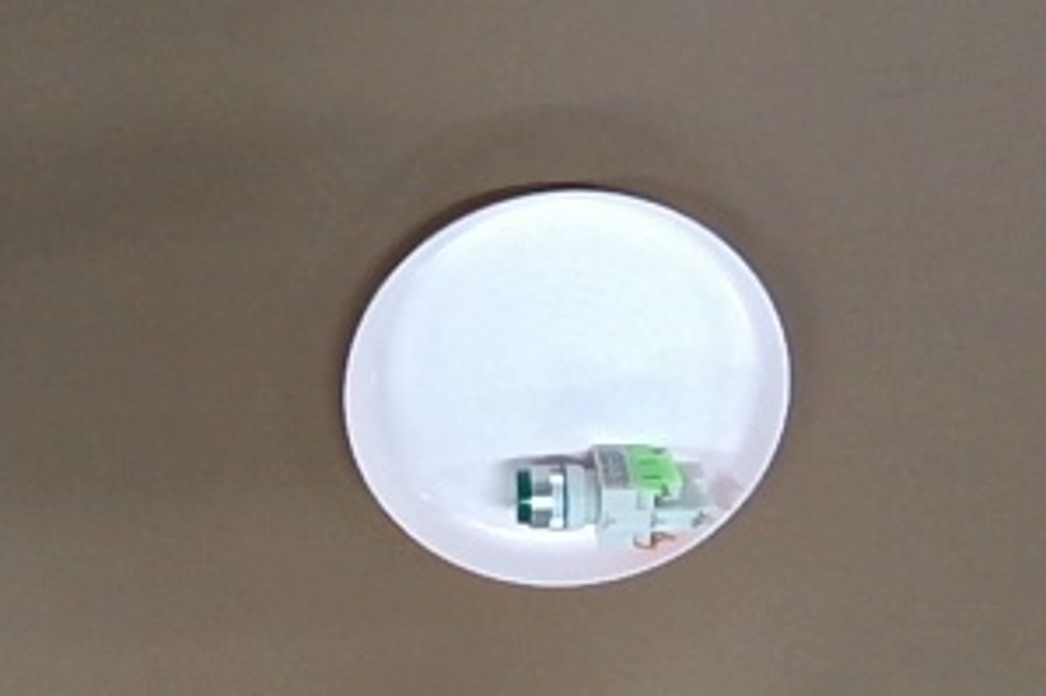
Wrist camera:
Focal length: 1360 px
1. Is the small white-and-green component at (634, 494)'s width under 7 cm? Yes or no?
yes
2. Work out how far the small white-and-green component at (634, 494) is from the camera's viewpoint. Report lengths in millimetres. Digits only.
574
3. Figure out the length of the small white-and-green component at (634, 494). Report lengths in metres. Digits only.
0.082
